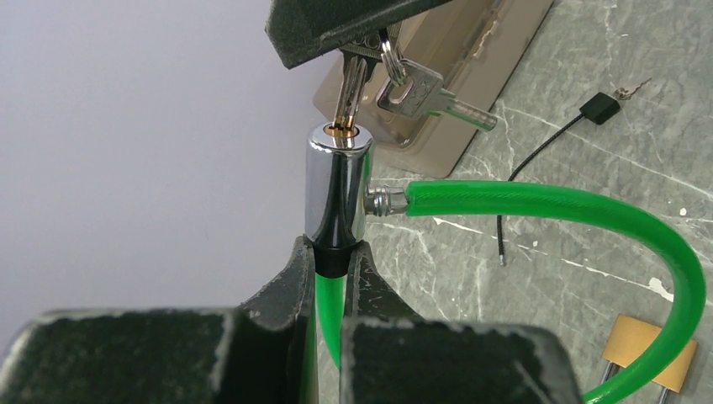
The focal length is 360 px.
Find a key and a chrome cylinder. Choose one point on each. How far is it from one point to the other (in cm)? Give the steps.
Key: pixel (426, 98), depth ≈ 11.5 cm
Chrome cylinder: pixel (337, 155), depth ≈ 11.0 cm
Gap in the image plane ≈ 3.4 cm
Depth gap = 11.5 - 11.0 = 0.5 cm
Distance = √(gap in the image plane² + depth gap²) = √(3.4² + 0.5²) = 3.4 cm
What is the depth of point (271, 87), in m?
0.689
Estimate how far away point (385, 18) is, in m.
0.090
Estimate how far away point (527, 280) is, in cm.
43.1
